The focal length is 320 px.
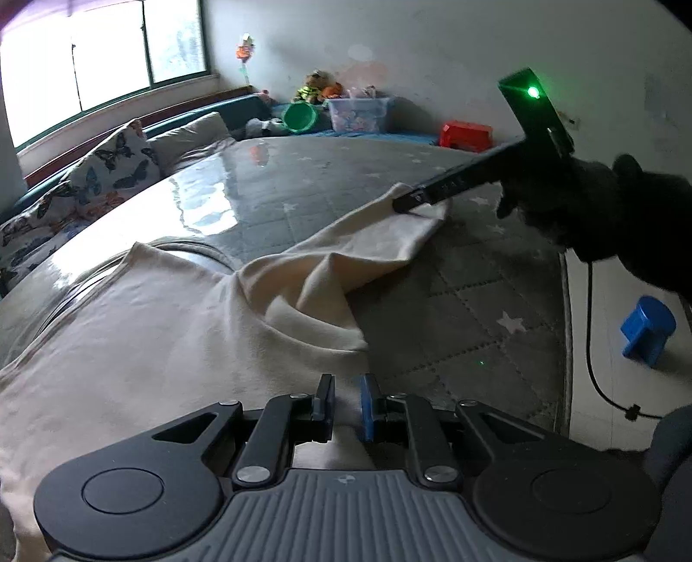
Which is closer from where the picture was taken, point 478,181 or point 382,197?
point 478,181

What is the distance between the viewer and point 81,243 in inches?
15.35

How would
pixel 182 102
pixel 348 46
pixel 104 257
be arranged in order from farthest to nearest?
pixel 182 102 → pixel 348 46 → pixel 104 257

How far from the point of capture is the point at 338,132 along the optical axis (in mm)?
2014

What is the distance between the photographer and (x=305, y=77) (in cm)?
213.5

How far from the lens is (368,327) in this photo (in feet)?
0.720

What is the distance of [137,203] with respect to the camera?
47.9cm

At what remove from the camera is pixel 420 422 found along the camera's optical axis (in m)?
0.086

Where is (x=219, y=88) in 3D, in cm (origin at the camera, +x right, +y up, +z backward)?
(-129.9, 219.6, -253.3)

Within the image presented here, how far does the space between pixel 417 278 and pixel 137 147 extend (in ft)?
6.493

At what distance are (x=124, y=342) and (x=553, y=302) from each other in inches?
13.96

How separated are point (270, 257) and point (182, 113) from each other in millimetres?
2675

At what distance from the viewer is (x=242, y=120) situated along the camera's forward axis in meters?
2.126

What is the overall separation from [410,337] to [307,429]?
12.2 centimetres

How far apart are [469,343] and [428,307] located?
0.140 ft

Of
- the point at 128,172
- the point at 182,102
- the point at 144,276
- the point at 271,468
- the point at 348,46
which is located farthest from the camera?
the point at 182,102

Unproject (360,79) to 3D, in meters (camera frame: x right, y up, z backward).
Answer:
(0.093, 1.674, -1.964)

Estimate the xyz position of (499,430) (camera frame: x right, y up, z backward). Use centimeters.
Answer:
(4.4, -3.6, -8.1)

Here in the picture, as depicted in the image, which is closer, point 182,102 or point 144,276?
point 144,276

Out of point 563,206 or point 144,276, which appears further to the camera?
point 144,276

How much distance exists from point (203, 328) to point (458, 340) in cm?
18.4

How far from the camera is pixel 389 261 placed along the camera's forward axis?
0.841 ft

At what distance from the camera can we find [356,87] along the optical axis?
2008 mm
